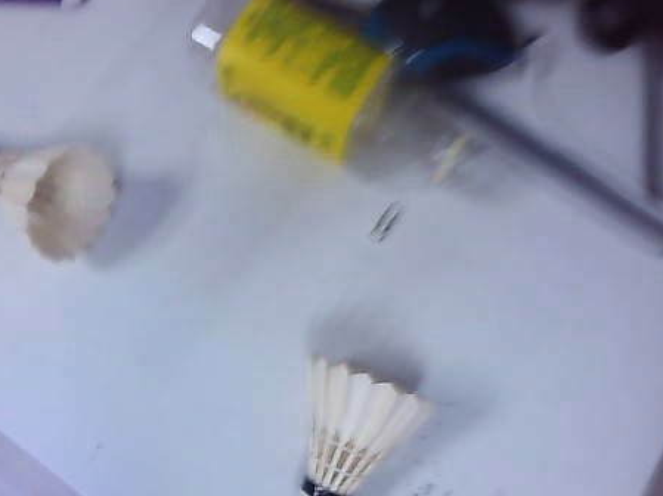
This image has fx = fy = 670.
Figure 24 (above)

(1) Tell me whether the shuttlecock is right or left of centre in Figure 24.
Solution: Left
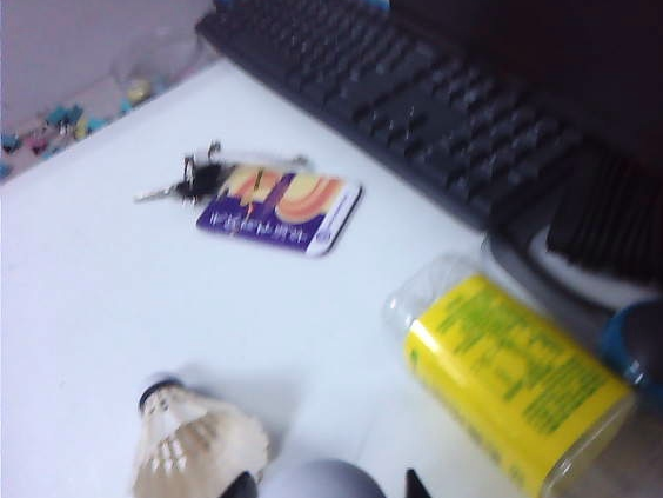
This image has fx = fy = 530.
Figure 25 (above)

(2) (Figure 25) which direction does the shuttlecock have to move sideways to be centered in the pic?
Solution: Right
